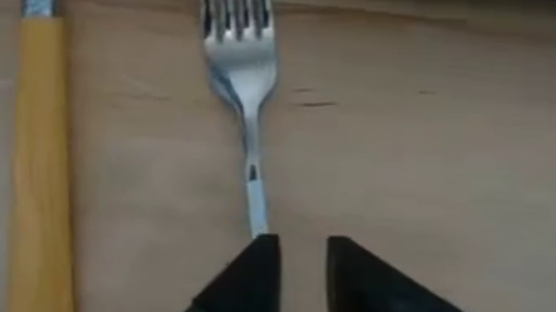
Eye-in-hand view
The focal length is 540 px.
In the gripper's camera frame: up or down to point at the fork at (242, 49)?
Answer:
Nudge it up.
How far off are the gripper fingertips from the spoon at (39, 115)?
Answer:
Close to 9.0 centimetres.
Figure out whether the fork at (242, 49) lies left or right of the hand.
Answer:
Left, judging by the image.
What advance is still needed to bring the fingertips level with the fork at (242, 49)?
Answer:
6.7 centimetres or so.
